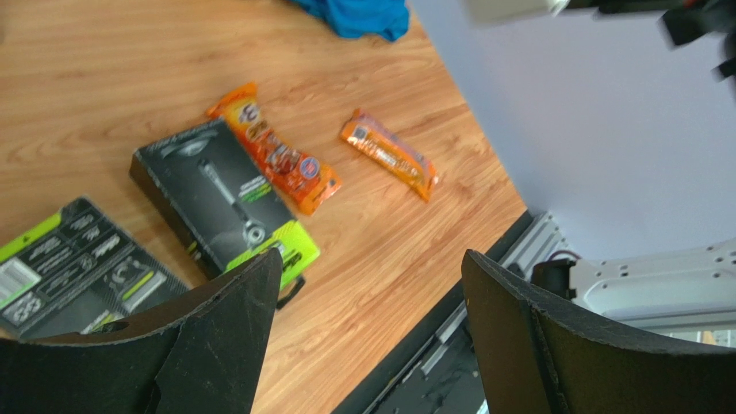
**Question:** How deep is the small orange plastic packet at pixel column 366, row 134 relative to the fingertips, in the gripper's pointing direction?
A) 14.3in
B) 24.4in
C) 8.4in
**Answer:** A) 14.3in

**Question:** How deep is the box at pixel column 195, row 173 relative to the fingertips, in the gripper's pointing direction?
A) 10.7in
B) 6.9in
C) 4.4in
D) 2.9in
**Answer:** B) 6.9in

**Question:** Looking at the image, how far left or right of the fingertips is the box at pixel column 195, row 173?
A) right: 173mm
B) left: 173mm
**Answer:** B) left: 173mm

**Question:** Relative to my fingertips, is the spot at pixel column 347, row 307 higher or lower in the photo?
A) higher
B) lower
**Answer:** B) lower

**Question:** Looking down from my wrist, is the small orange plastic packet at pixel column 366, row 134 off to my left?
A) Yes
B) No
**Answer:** A) Yes

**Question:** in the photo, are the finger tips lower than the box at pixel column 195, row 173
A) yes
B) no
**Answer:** A) yes

